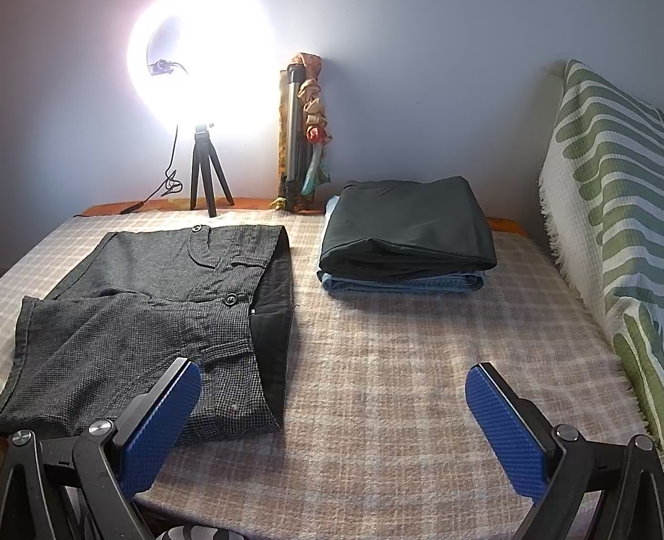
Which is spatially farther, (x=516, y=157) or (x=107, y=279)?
(x=516, y=157)

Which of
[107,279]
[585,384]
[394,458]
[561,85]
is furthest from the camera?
[561,85]

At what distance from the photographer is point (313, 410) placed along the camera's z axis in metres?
0.30

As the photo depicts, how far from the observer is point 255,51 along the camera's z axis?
54.7 centimetres

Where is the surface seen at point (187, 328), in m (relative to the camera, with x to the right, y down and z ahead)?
(-0.161, 0.065, 0.337)

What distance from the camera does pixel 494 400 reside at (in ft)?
0.28

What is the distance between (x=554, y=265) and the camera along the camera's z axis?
0.53 meters

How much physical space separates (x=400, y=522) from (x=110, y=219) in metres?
0.83

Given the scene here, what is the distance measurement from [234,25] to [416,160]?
487 millimetres

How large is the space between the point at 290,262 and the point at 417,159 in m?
0.37

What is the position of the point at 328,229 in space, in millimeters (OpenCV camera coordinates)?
(-6, -63, 503)

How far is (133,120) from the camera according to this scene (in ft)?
2.04

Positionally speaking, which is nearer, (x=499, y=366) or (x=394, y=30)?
(x=499, y=366)

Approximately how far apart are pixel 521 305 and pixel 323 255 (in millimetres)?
303

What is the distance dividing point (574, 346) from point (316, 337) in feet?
1.17

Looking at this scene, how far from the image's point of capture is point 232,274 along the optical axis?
454 mm

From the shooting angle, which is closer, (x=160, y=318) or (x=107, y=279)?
(x=160, y=318)

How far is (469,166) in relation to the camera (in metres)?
0.65

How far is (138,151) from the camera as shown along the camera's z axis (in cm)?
66.4

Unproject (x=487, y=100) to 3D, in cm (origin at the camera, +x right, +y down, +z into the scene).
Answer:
(32.7, -35.5, 56.4)

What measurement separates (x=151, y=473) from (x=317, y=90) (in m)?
0.63

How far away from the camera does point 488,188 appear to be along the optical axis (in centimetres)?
67.3

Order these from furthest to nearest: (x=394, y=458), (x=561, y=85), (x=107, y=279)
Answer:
(x=561, y=85) → (x=107, y=279) → (x=394, y=458)
